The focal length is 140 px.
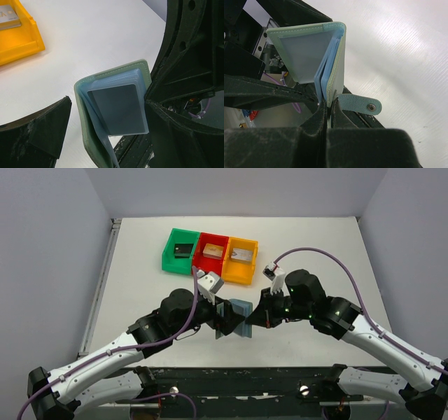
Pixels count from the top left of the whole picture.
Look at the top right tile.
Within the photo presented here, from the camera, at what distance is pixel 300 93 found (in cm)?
12.9

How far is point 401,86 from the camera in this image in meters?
0.311

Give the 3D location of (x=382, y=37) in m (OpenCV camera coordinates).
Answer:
(0.112, -0.115, 0.334)

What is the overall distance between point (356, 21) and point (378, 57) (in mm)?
125

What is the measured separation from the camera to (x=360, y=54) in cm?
36.9

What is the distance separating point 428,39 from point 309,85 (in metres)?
0.361

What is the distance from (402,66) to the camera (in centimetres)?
30.9

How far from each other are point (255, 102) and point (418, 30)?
327 millimetres

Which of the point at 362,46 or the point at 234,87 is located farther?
the point at 362,46

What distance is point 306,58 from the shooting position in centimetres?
16.3

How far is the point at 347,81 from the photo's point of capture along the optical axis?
39.5 cm

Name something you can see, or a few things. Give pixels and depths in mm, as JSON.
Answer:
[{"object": "card holder", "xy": [338, 66], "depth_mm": 121}]

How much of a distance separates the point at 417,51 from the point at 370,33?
121 mm

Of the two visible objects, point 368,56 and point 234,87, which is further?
point 368,56

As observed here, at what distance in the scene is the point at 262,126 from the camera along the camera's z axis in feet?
2.235

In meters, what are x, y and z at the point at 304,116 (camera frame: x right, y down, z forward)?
(-0.119, 0.117, 0.501)

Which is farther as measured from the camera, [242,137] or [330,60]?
[330,60]

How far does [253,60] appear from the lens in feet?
0.513
